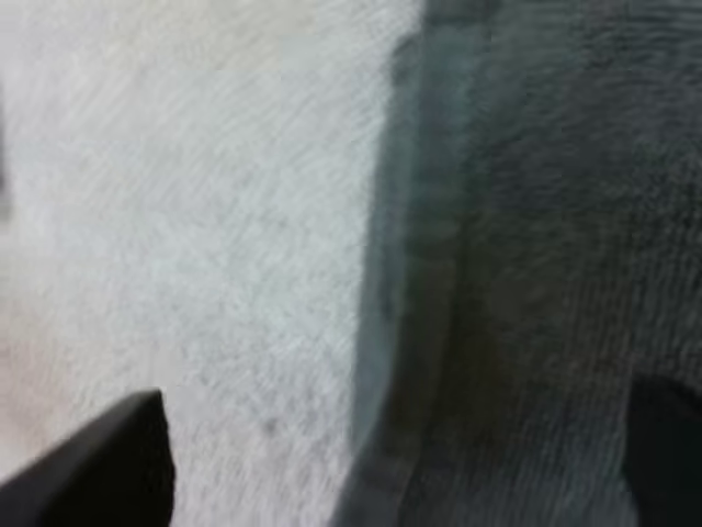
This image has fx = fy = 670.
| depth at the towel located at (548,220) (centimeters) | 14.9 |
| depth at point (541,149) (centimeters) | 14.7 |
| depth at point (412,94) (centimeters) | 16.4 |
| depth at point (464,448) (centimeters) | 17.3 |
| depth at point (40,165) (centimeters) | 28.1 |
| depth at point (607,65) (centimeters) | 13.5 |
